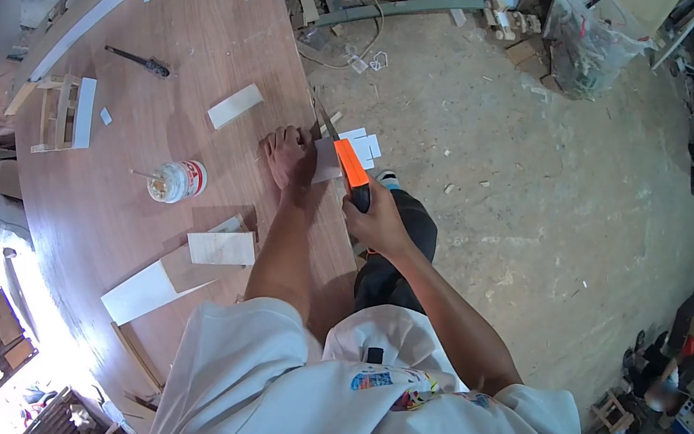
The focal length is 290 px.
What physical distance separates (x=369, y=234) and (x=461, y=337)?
7.42 inches

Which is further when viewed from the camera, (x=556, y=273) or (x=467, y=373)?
(x=556, y=273)

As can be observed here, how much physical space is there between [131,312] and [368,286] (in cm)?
69.4

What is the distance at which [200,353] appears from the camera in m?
0.208

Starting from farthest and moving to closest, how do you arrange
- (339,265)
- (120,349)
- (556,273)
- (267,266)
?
(556,273), (120,349), (339,265), (267,266)

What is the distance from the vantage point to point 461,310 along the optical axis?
356 millimetres

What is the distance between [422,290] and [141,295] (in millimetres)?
711

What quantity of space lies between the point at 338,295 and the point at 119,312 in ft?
2.233

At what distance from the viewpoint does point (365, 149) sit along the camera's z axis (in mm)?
557

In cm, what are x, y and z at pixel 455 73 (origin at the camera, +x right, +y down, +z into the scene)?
(52.5, -68.9, 122.4)

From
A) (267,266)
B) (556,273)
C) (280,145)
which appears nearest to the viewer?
(267,266)

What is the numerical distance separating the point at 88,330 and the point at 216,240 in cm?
78.5

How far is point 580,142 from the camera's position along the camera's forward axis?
4.172 feet

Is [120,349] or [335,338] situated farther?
[120,349]

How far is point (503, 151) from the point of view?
1307 millimetres

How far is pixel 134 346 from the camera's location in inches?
27.34

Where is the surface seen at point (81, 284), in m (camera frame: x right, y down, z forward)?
(-0.885, 0.218, 0.655)

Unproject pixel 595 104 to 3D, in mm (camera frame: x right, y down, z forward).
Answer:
(1494, -687, 1184)

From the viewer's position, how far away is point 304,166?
0.530m

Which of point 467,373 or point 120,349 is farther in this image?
point 120,349

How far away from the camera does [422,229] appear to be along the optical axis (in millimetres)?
718

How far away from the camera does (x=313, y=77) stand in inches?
49.74

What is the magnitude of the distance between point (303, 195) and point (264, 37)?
1.188 ft
